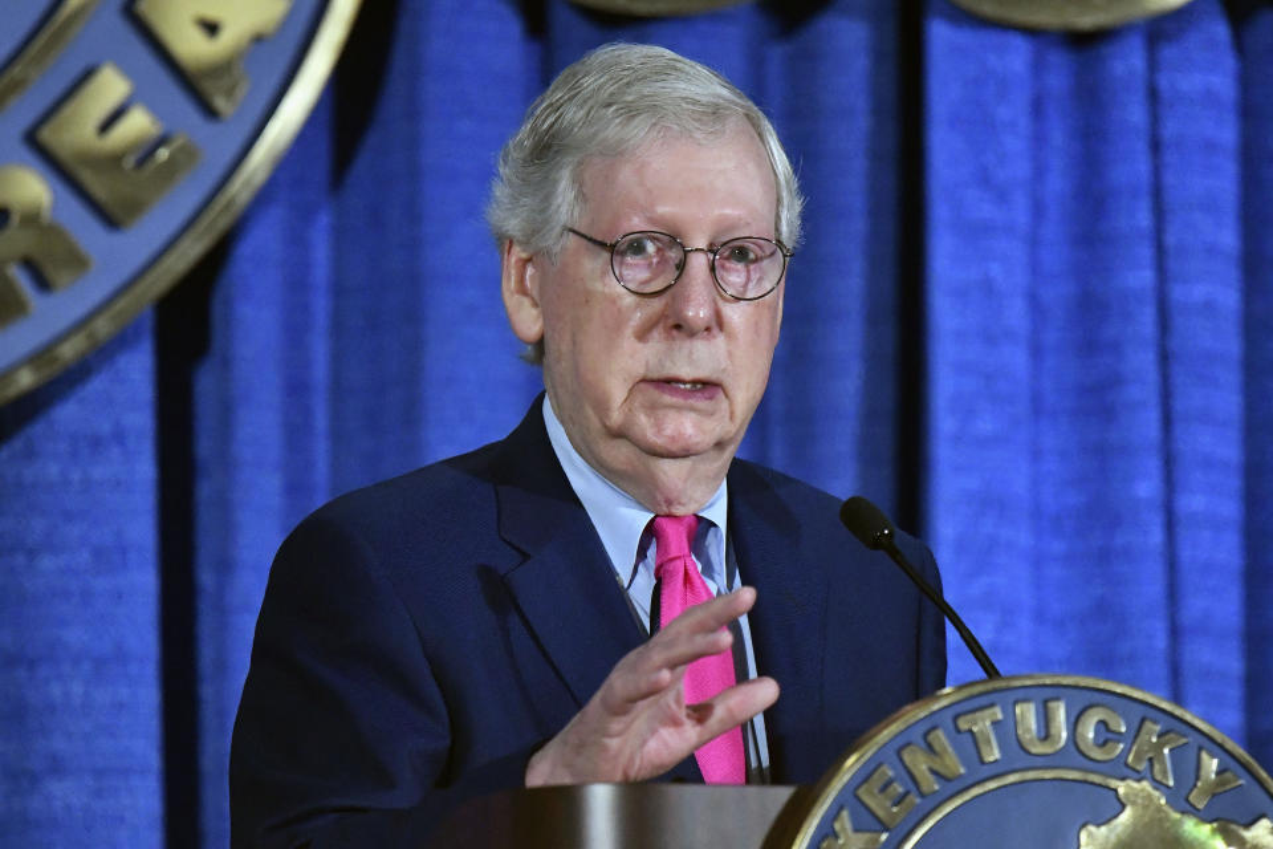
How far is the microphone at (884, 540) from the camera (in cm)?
594.8
